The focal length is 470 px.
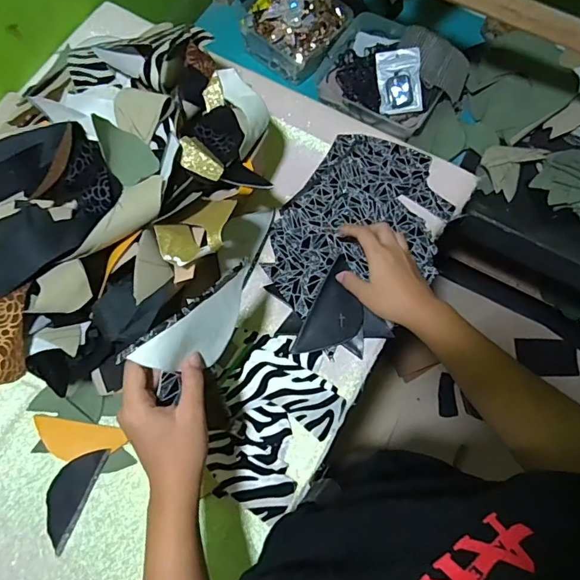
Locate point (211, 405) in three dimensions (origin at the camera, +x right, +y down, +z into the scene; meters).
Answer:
(-0.076, 0.110, 0.454)

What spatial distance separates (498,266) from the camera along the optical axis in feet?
3.759

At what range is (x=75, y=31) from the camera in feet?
2.213

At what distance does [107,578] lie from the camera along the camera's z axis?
491mm

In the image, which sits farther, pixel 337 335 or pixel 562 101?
pixel 562 101

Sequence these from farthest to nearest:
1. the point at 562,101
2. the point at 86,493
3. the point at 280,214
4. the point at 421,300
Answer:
the point at 562,101 > the point at 280,214 > the point at 86,493 > the point at 421,300

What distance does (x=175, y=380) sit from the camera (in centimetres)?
40.7

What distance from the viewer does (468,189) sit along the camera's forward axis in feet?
2.054

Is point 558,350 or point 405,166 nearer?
point 405,166

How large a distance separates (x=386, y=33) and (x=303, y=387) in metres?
0.655

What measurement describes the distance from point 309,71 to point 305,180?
0.964 ft

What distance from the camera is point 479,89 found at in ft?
2.653

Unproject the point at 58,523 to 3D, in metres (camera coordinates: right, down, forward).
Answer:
(-0.244, 0.246, 0.504)

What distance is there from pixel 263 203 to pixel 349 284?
0.183 meters

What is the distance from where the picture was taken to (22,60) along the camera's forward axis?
63.9cm

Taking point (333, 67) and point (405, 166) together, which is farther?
point (333, 67)

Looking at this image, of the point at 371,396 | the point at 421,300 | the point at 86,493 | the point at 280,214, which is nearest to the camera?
the point at 421,300

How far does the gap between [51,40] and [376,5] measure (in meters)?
0.598

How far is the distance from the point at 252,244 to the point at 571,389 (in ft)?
3.738

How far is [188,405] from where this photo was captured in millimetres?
385

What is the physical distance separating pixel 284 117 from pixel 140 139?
0.823ft

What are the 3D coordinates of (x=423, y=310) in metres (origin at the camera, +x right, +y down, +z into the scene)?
(0.129, 0.019, 0.453)

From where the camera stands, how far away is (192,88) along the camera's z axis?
0.526 m
